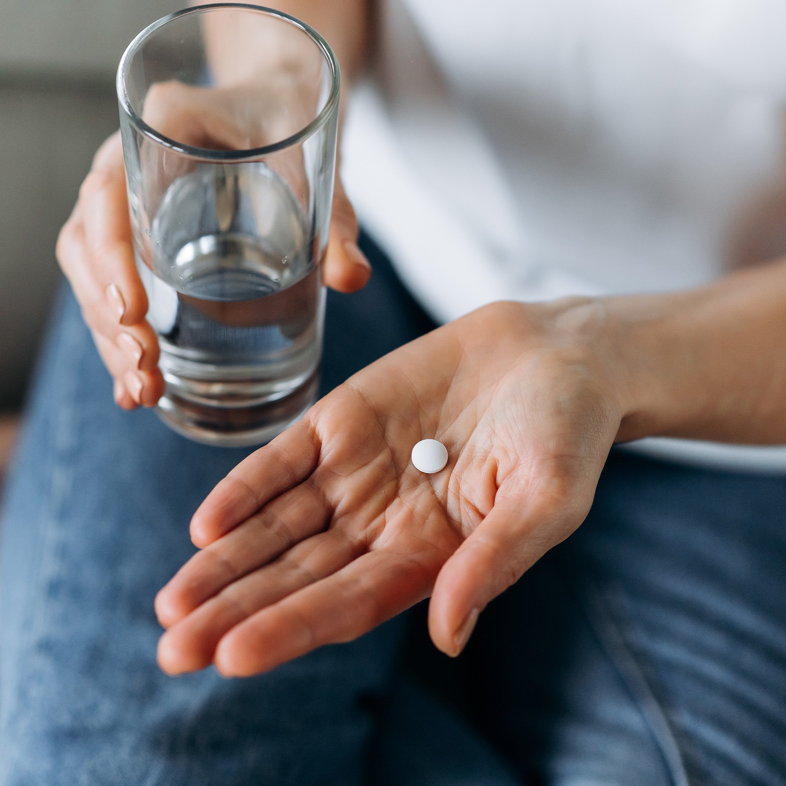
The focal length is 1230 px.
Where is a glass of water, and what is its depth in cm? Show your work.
Pixel: (230, 212)
Opposite edges: (224, 4), (240, 444)
Size in the image = √((240 - 224)² + (444 - 4)²) = 440 px
Physical size ≈ 14.0 cm
Distance from the camera = focal length × physical size / size in the image = 1230 × 14.0 / 440 = 39.1 cm
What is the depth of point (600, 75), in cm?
43.6
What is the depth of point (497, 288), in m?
0.486
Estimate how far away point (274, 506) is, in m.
0.343
